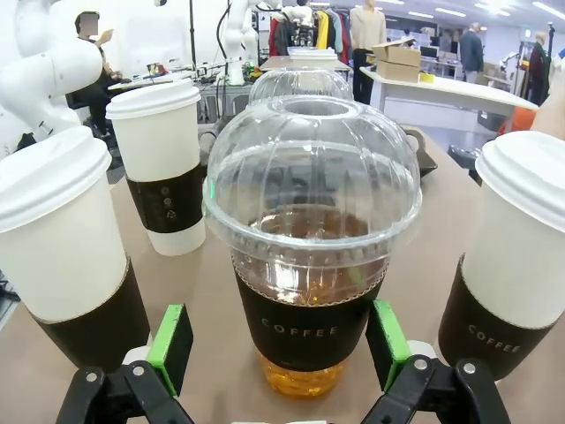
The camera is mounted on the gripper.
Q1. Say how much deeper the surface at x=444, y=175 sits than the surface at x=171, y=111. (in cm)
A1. 24.5

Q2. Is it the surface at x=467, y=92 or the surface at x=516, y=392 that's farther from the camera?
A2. surface at x=467, y=92

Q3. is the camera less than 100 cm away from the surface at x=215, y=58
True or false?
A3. False

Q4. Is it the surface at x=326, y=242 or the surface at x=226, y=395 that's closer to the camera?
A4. surface at x=326, y=242

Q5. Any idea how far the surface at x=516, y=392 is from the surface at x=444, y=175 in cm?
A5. 38.6

